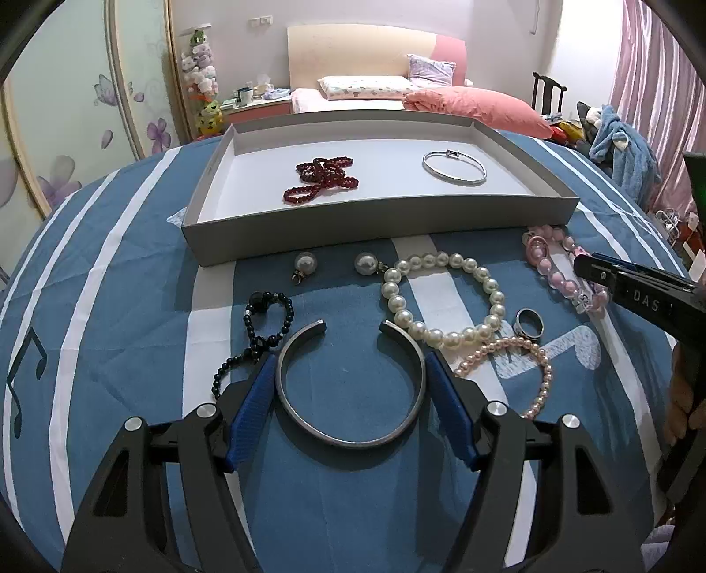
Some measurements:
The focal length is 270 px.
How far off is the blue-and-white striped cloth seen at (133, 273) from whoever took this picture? 153 millimetres
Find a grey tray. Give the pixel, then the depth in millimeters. (380, 223), 160 millimetres
